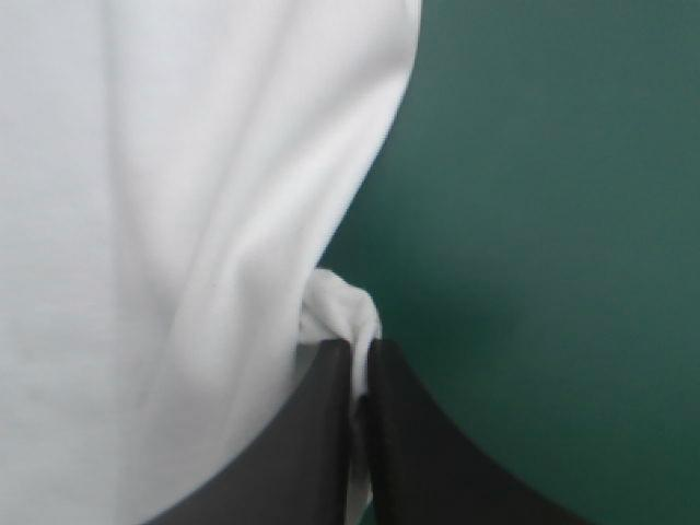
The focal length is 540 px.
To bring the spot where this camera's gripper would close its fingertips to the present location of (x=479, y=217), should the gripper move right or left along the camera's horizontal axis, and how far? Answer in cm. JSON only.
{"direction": "right", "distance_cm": 3.9}

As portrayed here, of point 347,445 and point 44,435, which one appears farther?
point 44,435

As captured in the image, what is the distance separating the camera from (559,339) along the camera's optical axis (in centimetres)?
17.2

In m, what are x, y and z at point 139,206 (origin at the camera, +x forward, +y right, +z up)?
(0.163, -0.063, 0.009)

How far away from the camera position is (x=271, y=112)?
0.150 metres

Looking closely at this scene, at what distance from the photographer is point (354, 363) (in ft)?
0.373

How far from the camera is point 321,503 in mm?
64

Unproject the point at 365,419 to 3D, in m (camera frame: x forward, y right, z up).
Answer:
(0.110, 0.003, -0.037)

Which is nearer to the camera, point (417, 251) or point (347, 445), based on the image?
point (347, 445)

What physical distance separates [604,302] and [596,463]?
0.053 metres

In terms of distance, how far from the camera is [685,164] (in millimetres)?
164

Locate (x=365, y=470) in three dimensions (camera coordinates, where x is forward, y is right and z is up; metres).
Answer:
(0.113, 0.003, -0.048)

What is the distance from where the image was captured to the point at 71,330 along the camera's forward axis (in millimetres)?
165

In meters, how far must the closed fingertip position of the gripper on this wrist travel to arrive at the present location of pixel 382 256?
0.055

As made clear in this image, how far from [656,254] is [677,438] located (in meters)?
0.061

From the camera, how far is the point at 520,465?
178 millimetres

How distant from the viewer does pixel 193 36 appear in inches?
6.37

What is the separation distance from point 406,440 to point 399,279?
0.093 metres

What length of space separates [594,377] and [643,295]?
30 millimetres

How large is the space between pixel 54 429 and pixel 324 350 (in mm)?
106

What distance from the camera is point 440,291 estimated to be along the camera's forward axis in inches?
6.72

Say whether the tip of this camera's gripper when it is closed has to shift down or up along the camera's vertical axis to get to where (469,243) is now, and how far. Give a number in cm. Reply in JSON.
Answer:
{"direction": "up", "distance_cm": 3.0}

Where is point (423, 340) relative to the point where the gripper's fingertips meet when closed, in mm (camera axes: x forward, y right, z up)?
(50, 22, -1)

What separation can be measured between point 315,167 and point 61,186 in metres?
0.081
